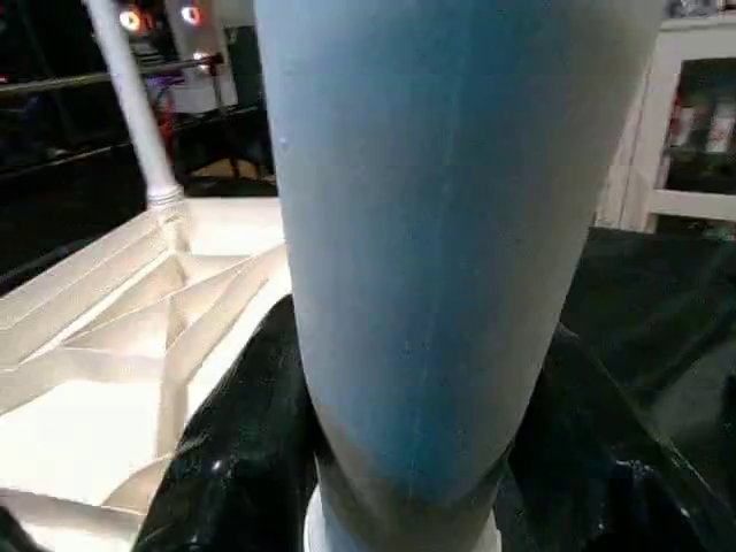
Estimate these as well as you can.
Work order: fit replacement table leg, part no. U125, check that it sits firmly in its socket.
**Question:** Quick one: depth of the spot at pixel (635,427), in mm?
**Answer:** 65 mm

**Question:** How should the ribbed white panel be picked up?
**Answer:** Grip it by its outer rim or a sturdy rib, and keep clear of the post standing on it.

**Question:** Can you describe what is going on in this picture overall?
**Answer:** A pale, tapered tube fills the middle of the view, with shiny black material on either side of its lower end. To the left is a brightly lit white ribbed panel with a thin white post rising from it. The background is dark, with some lights at the upper left and a white-framed cabinet at the right.

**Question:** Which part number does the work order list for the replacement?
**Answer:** Part no. U125

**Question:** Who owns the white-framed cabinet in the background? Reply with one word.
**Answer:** Unknown

